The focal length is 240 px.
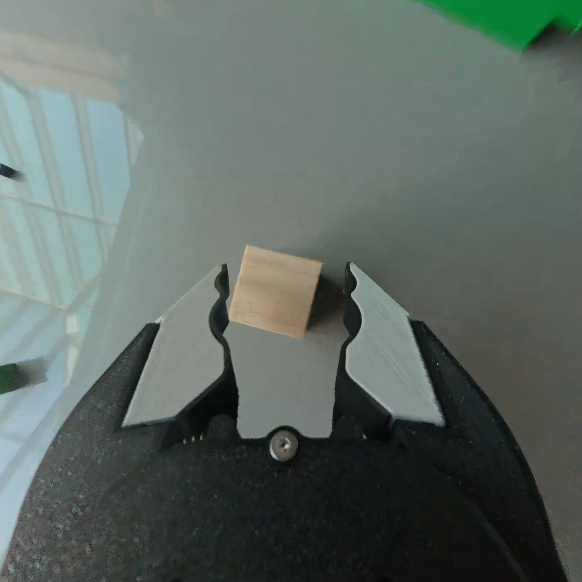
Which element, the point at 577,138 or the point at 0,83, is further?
the point at 0,83

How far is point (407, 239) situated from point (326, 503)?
197 mm

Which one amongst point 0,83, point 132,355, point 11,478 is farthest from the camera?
point 0,83

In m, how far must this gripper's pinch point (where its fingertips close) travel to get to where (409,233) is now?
0.113

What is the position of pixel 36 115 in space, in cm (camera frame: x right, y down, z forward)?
(-24.2, -16.7, 23.2)

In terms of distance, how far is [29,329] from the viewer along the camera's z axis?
0.222 meters

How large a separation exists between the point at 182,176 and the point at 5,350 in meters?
0.227

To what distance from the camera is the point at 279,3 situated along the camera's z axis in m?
0.217

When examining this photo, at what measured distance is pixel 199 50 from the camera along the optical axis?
221mm

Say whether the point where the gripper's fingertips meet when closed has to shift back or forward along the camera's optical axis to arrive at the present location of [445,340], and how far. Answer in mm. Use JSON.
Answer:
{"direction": "forward", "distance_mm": 41}

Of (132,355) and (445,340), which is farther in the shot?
(445,340)

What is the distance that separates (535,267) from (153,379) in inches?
10.37

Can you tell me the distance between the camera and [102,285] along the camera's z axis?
220 millimetres

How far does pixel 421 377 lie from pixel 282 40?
289mm

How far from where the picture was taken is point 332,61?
21.1 centimetres

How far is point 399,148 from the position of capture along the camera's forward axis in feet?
0.669

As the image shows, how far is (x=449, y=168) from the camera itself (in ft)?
0.656

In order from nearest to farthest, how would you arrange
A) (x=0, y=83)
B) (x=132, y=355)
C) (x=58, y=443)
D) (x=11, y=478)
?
(x=58, y=443), (x=132, y=355), (x=11, y=478), (x=0, y=83)

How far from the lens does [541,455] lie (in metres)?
0.182

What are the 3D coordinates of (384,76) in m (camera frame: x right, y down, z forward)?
(0.079, -0.182, 0.207)

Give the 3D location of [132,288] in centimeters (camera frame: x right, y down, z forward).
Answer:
(-14.1, -0.2, 21.7)

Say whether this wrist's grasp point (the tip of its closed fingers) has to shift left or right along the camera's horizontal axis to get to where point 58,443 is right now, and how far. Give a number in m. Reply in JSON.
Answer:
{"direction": "left", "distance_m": 0.053}

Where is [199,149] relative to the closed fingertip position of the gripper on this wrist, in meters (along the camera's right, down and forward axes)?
(-0.082, -0.112, 0.066)

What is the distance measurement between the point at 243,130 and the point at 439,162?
0.168m

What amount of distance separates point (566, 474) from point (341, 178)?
282 mm

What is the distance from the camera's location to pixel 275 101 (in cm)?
21.4

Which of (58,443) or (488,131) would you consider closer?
(58,443)
